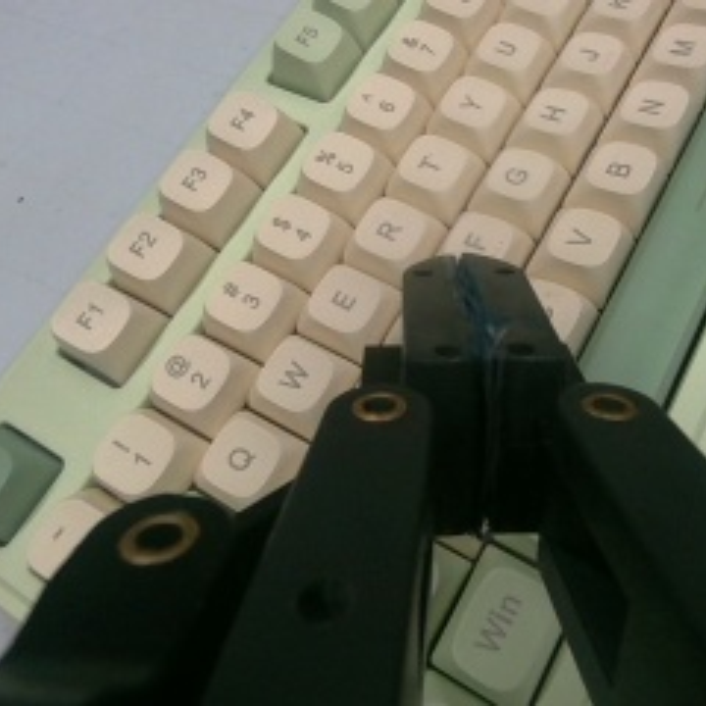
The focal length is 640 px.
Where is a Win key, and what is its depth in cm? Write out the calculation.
Pixel: (492, 630)
Edges: (459, 607), (551, 653)
Size in pixels = √((551 − 459)² + (653 − 607)²) = 103 px
Actual size ≈ 1.7 cm
Depth = focal length × actual size ÷ size in pixels = 640 × 1.7 ÷ 103 = 10.6 cm
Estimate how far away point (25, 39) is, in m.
0.25
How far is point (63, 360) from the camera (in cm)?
14.1
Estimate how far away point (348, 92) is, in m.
0.16
